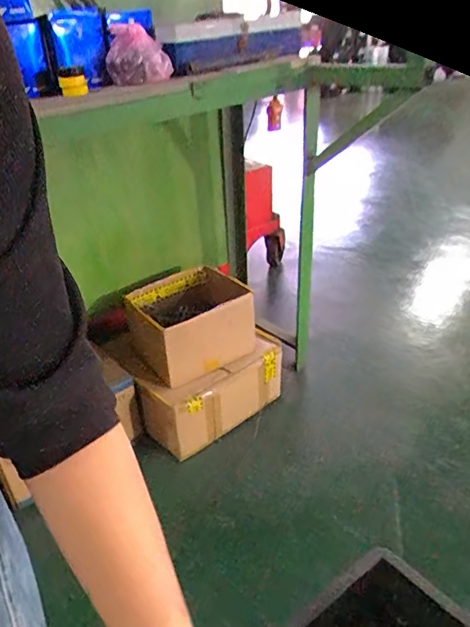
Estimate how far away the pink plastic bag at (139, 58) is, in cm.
104.6
